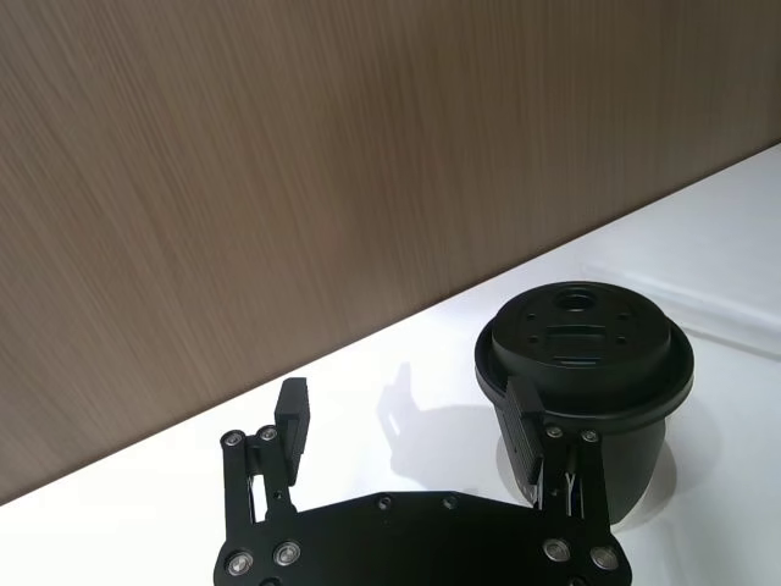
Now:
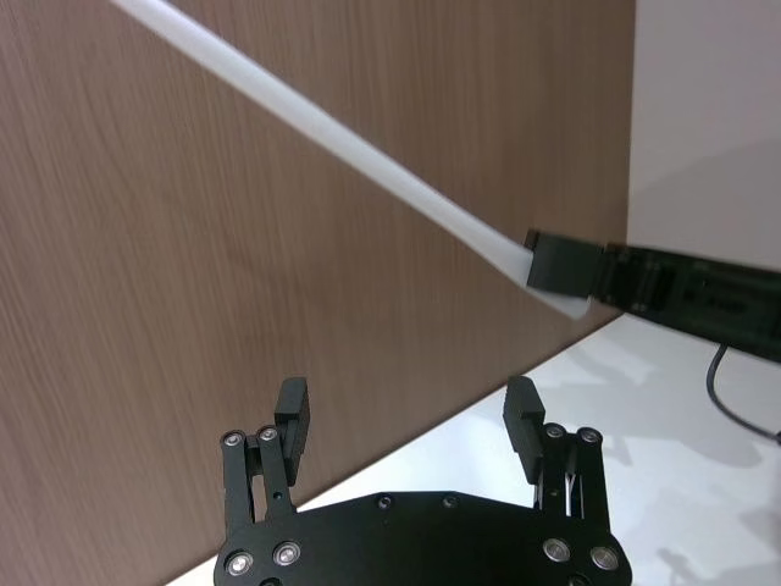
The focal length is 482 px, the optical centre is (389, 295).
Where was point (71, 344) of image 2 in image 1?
[182, 114]
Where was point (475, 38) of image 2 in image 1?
out of view
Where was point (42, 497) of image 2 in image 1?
[178, 270]
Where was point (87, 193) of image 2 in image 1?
out of view
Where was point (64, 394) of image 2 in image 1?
[182, 168]
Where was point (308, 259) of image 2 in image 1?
[419, 25]
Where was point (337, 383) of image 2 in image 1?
[455, 182]
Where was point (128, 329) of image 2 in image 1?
[234, 100]
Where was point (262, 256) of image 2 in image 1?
[368, 20]
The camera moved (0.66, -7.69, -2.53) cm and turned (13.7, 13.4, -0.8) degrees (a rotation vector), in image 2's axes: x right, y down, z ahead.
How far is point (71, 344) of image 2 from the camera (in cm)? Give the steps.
Same point in image 1: (182, 114)
Lens distortion: small
Corrected for the turn = (182, 114) rotated by (-13.7, -13.4, 0.8) degrees = (52, 218)
Parallax in y = 218 − 344 = -126 px
Pixels from centre = 218 − 295 = -77 px
Depth = (focal length × move down − pixels from centre × move ahead) ÷ parallax = (482 × (-7.69) − (-77) × (-2.53)) ÷ (-126) = (-3706.58 − 194.81) ÷ (-126) = -3901.39 ÷ (-126) = 31.0 cm
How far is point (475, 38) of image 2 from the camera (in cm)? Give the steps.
Same point in image 1: out of view, so can't triangulate
Estimated depth ≈ 46.6 cm
